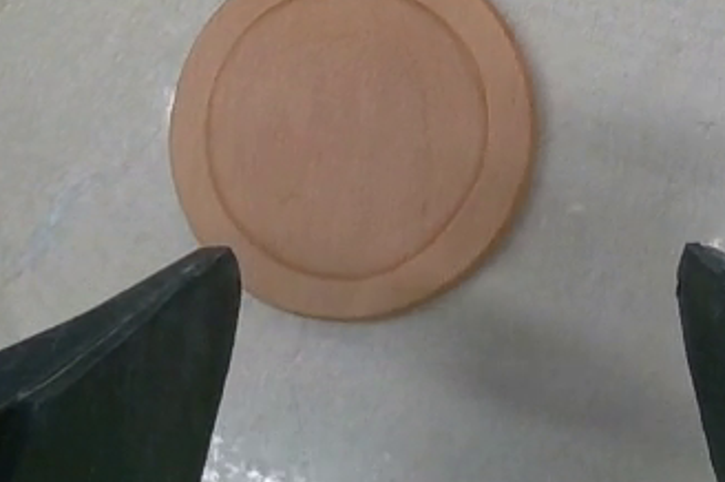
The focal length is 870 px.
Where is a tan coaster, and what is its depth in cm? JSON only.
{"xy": [352, 135], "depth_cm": 20.8}
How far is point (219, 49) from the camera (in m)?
0.215
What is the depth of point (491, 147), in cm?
20.0
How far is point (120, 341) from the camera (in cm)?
10.0
